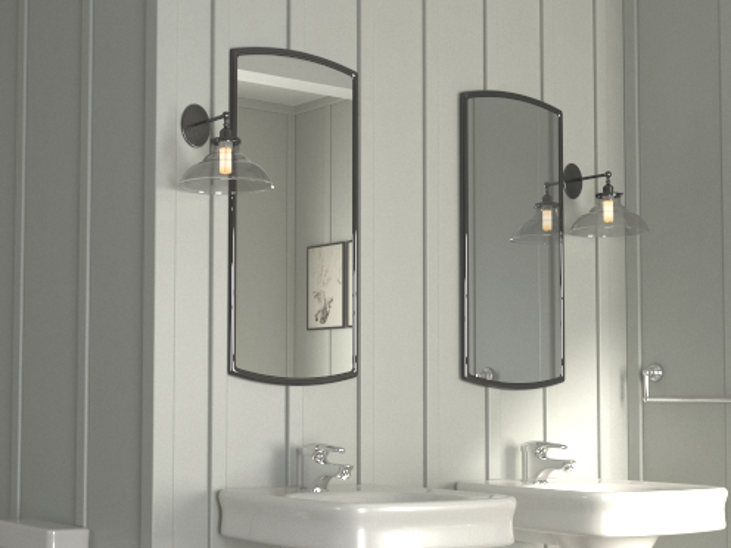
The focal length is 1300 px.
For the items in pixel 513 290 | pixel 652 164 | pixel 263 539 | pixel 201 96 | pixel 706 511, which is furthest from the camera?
pixel 652 164

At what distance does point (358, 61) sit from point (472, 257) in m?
0.66

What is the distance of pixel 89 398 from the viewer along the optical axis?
337 centimetres

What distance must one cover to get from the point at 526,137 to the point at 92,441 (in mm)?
1607

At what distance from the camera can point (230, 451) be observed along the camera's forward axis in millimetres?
3255

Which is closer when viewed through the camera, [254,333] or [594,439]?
[254,333]

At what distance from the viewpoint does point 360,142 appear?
360 centimetres

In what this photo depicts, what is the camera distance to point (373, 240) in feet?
11.8

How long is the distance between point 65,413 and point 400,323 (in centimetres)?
96

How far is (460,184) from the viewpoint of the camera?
3.86 metres

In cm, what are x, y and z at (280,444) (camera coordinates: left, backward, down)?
(22, -336, 44)

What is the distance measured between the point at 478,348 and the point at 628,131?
979 millimetres

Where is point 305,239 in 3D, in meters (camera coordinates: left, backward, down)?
(0.16, -3.44, -0.09)

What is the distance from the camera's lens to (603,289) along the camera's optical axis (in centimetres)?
421

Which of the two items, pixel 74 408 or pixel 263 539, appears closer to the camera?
pixel 263 539

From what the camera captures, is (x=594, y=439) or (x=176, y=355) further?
(x=594, y=439)

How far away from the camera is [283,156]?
3.42 m

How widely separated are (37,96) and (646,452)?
85.4 inches

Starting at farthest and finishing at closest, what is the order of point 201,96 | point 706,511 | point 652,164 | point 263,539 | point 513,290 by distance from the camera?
point 652,164 > point 513,290 > point 706,511 > point 201,96 > point 263,539

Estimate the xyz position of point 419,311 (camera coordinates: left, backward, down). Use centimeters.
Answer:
(-15, -371, 11)

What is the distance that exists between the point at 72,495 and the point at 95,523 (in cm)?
14

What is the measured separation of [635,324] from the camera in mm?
4263

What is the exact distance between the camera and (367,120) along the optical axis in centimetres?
362
